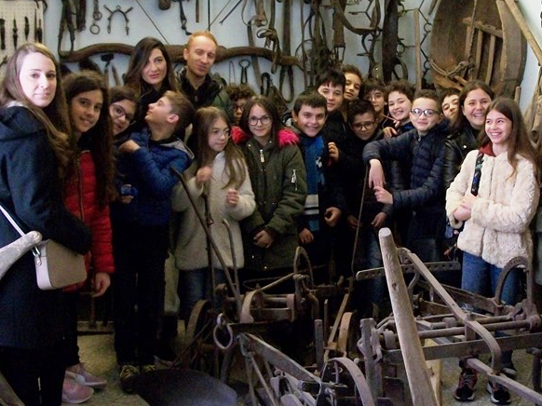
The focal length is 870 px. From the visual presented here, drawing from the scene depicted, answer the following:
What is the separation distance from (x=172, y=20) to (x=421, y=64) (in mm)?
1958

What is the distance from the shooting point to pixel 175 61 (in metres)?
6.11

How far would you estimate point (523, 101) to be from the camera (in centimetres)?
575

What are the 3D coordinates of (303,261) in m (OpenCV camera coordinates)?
(0.18, 0.32, 4.78)

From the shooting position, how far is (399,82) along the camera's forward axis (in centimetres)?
538

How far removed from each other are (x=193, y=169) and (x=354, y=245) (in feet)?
3.36

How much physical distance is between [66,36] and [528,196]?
11.2 feet

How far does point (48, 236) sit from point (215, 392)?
1109 millimetres

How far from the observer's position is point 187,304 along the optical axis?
4614mm

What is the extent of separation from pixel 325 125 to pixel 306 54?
1551 mm

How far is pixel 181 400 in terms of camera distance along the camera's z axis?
12.9 feet

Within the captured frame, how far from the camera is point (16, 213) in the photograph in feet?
10.5

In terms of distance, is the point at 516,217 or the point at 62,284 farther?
the point at 516,217

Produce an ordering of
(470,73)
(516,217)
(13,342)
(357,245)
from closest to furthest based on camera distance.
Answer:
(13,342) → (516,217) → (357,245) → (470,73)

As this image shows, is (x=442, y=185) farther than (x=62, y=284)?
Yes

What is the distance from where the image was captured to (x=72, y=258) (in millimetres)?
3305

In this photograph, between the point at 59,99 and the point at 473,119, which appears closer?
the point at 59,99

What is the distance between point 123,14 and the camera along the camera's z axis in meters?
6.08

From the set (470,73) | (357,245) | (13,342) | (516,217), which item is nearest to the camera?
(13,342)

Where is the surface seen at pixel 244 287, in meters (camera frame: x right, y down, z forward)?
(-0.13, 0.43, 4.46)

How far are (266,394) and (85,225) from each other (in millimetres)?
982

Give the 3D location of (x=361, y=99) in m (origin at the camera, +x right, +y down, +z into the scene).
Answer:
(0.57, -0.65, 5.40)

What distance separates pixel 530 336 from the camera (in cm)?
313
